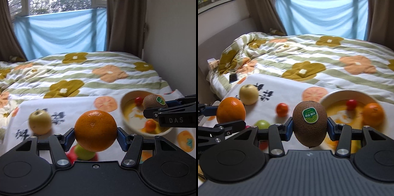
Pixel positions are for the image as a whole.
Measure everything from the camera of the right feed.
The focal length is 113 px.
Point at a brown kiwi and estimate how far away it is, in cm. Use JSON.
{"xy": [310, 123], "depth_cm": 11.7}
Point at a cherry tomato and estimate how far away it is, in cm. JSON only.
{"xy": [351, 103], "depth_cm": 28.9}
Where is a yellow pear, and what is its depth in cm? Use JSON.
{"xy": [249, 94], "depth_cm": 32.7}
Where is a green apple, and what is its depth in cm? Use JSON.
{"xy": [262, 123], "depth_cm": 25.1}
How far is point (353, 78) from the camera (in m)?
0.675
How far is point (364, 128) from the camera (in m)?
0.086
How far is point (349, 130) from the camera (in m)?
0.086
